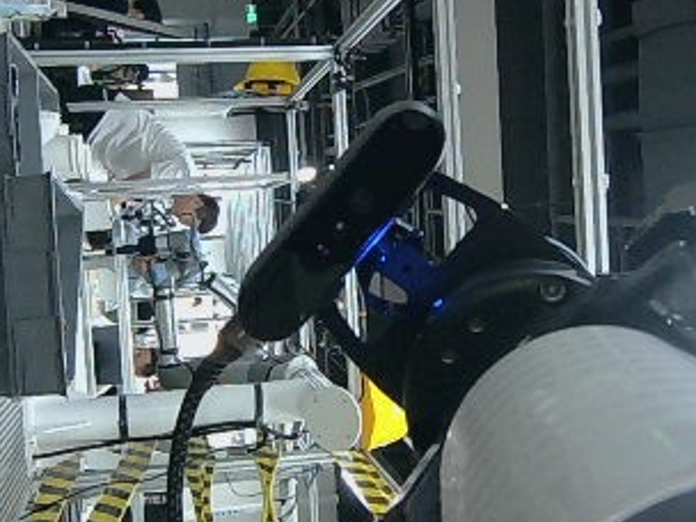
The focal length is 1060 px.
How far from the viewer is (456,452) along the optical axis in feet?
0.656

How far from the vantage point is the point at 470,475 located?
181 millimetres

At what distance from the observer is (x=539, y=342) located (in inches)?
8.31

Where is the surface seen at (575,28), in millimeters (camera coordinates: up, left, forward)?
(282, -277, 1284)

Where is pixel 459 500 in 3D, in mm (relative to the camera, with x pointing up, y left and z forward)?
(-41, -19, 181)

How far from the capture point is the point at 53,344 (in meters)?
1.899

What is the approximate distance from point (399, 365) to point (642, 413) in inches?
6.47

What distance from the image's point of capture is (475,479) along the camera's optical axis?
17.8 cm

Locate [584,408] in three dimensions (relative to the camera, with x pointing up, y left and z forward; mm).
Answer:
(-23, -37, 166)

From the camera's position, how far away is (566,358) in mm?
194

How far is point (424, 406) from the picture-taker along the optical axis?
29.0cm

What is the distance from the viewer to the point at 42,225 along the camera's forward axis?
1897 millimetres

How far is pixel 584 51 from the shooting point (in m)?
1.286
